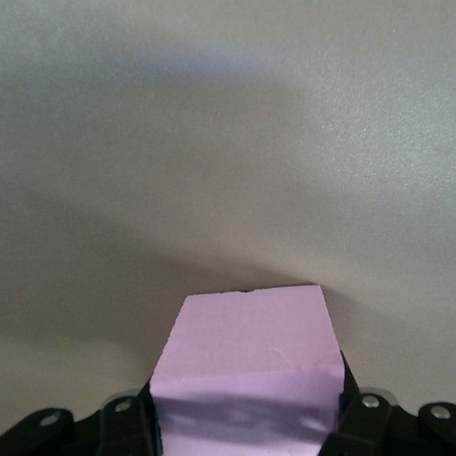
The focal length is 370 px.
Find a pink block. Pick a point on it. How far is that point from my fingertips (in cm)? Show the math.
Where the fingertips would meet: pixel (256, 363), depth ≈ 16.4 cm
Pink block: pixel (247, 380), depth ≈ 11.1 cm
Forward = object depth - fingertip depth = 11.1 - 16.4 = -5.3 cm
Right of the fingertips ≈ 0.1 cm
Down from the fingertips ≈ -1.4 cm
Distance = √(forward² + right² + down²) = √((-5.3)² + 0.1² + (-1.4)²) = 5.5 cm
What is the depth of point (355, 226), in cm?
16.1
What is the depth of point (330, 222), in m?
0.16
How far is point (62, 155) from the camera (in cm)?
14.6
